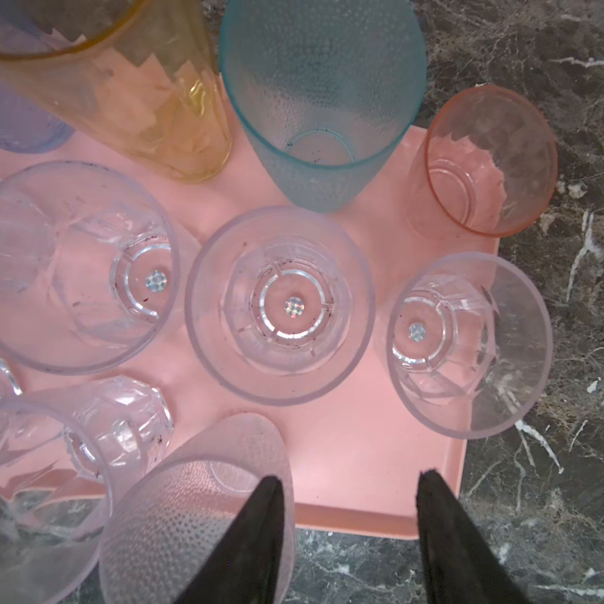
A robot ignoring depth compares the image sizes of the tall amber-yellow tumbler at (111, 61) and the frosted tumbler at (101, 252). Would it underestimate or overestimate the true size of the frosted tumbler at (101, 252) relative to the tall amber-yellow tumbler at (111, 61)? -> underestimate
In a y-up frame laid over the photo, is the y component of the offset vector from the frosted tumbler at (101, 252) toward the tall amber-yellow tumbler at (111, 61) negative or positive? -> positive
In photo terms, if a rope tied to the frosted tumbler at (101, 252) is pulled rightwards, does the frosted tumbler at (101, 252) move toward the centre or away from the centre? -> toward the centre
